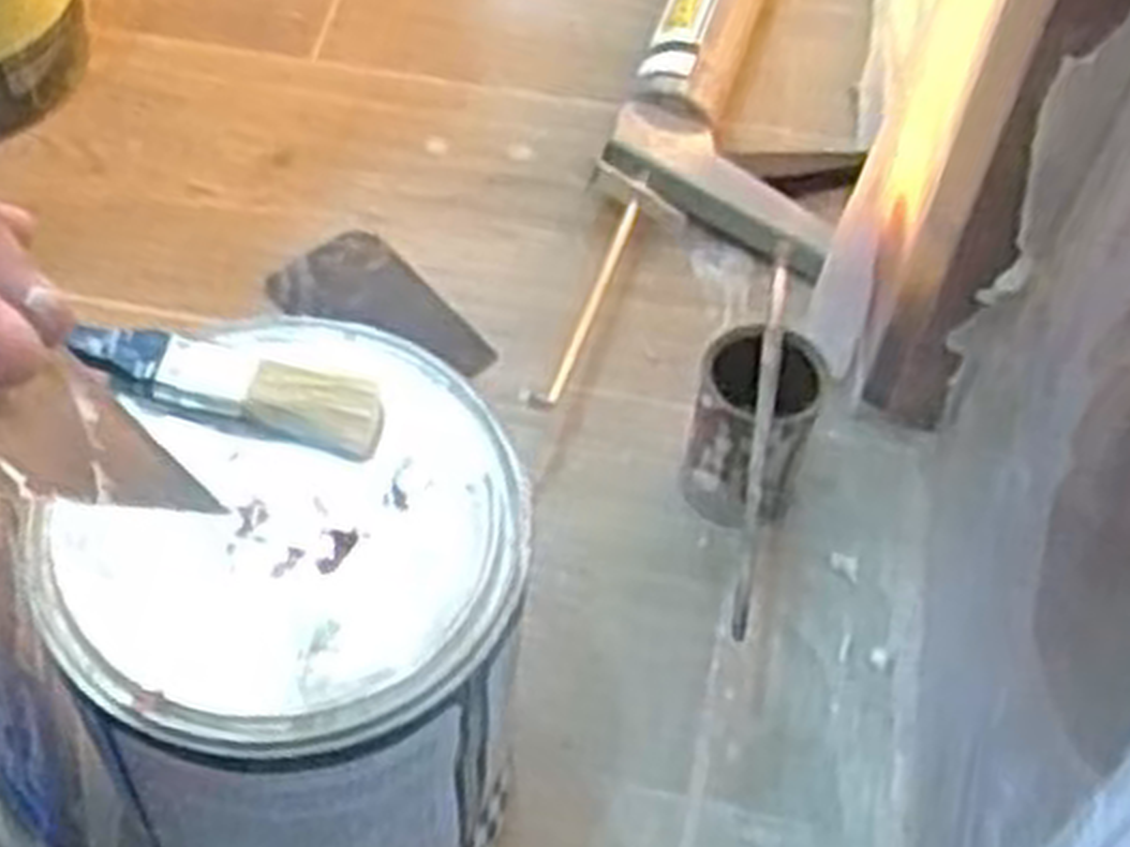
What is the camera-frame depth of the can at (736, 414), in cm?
68.9
